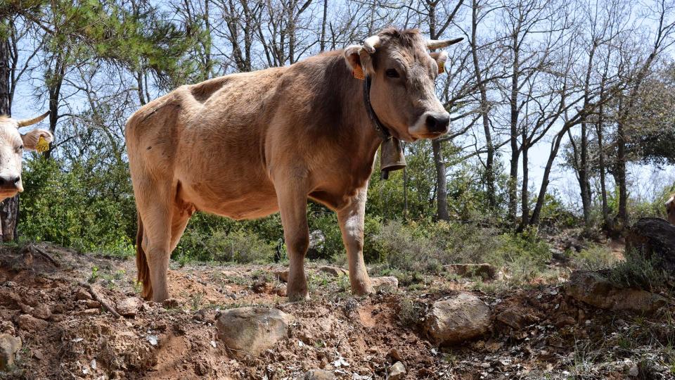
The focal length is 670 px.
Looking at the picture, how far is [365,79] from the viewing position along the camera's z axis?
5.81 metres

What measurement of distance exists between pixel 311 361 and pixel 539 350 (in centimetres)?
170

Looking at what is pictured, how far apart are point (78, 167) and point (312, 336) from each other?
1500 cm

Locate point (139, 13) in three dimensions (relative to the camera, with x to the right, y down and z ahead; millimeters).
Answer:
(-4354, -3890, 14703)

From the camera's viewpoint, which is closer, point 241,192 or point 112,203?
point 241,192

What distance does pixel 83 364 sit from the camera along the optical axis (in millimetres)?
4652

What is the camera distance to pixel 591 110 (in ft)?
62.1

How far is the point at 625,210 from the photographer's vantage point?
2052cm

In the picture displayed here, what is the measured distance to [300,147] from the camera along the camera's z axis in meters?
5.85

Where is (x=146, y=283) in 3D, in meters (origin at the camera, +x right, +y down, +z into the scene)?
(-2.11, 1.04, 7.38)

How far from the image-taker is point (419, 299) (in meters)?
5.68

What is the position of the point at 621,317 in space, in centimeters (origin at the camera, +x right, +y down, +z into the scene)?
(214, 96, 504)

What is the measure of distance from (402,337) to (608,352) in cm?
152

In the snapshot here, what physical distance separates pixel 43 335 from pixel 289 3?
16273 mm

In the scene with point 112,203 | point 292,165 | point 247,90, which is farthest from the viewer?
point 112,203

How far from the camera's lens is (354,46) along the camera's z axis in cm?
567

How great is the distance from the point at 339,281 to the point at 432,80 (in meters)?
4.21

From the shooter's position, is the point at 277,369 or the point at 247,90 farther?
the point at 247,90

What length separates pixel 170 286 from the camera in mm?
9359

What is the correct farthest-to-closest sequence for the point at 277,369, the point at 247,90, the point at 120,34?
1. the point at 120,34
2. the point at 247,90
3. the point at 277,369

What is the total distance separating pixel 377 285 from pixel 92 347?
3575 millimetres

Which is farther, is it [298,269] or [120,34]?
[120,34]

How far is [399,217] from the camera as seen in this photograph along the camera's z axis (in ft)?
59.2
